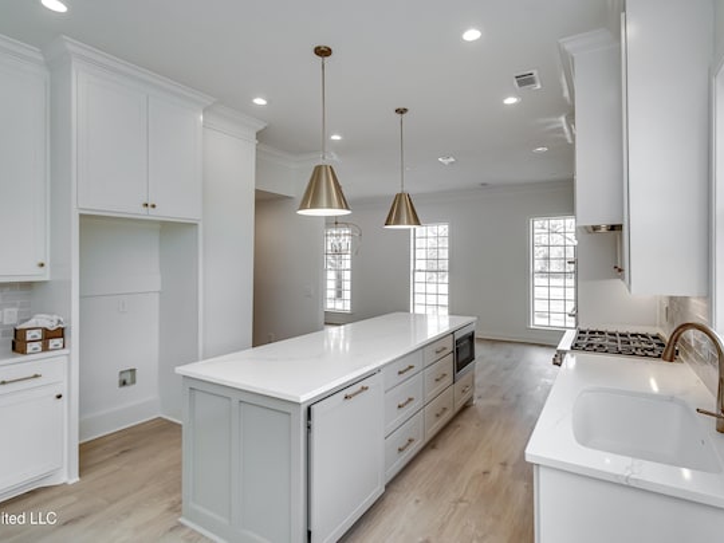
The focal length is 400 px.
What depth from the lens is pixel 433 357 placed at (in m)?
3.08

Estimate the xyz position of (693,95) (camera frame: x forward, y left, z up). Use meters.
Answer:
(1.64, -1.40, 0.74)

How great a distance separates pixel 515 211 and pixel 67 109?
6.46 meters

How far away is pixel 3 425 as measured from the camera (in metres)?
2.37

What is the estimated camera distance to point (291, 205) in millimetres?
5164

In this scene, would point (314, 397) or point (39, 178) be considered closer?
point (314, 397)

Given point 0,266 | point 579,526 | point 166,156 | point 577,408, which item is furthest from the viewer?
point 166,156

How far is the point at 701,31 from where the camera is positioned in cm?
162

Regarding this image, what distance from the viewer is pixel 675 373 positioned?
6.56 feet

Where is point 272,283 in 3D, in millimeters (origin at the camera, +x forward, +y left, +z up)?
(5367, 1180, -163)

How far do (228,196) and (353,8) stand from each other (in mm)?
2105

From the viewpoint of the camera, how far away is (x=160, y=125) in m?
3.03

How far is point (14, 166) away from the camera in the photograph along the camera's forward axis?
2.58 metres

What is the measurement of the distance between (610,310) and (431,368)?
1.84 meters

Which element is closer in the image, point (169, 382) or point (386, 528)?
point (386, 528)

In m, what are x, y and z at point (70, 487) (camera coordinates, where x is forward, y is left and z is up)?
(2.59, 1.84, -1.36)

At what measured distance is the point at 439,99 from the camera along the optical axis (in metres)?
3.27

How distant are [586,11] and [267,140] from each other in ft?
10.5

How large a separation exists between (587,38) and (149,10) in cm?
243

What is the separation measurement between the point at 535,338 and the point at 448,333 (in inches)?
173

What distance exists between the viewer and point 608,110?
85.4 inches

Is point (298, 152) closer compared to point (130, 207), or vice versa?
point (130, 207)

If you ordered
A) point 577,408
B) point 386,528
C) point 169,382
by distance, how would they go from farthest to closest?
point 169,382 > point 386,528 > point 577,408
